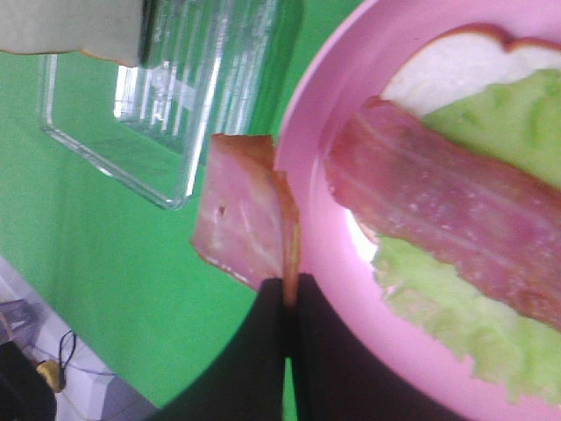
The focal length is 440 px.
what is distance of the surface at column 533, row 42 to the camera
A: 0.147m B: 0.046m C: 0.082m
A
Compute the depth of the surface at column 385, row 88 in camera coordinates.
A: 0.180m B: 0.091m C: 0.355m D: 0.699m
A
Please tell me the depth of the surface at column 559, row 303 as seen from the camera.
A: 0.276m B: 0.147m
B
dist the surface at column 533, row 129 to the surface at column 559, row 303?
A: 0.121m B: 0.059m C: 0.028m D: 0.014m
B
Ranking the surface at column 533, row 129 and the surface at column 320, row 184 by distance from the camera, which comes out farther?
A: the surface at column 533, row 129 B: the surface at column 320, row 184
B
